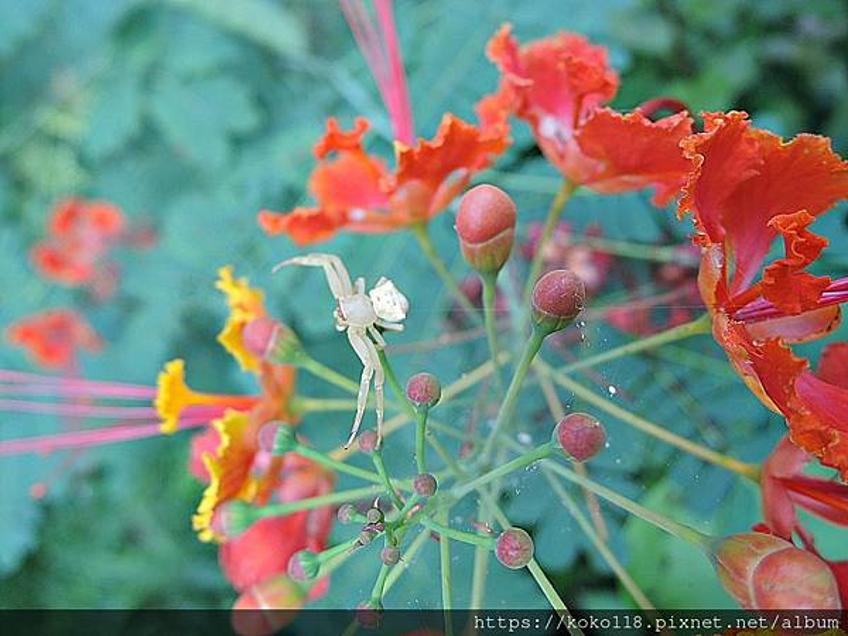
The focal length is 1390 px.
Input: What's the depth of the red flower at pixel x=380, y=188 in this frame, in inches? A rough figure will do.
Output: 8 inches.
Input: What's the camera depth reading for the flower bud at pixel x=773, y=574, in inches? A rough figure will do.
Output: 7 inches.
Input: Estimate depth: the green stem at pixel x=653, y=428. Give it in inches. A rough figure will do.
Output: 8 inches.
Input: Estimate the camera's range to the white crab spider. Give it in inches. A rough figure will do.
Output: 7 inches.
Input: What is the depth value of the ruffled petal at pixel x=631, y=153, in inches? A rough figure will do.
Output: 8 inches.
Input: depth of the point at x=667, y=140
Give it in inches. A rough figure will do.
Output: 7 inches.
